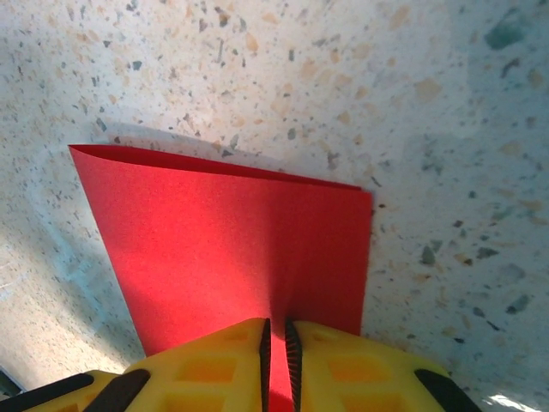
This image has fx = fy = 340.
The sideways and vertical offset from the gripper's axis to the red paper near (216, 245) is 1.8 cm to the left and 2.3 cm up.
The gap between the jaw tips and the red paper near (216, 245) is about 3.0 cm.
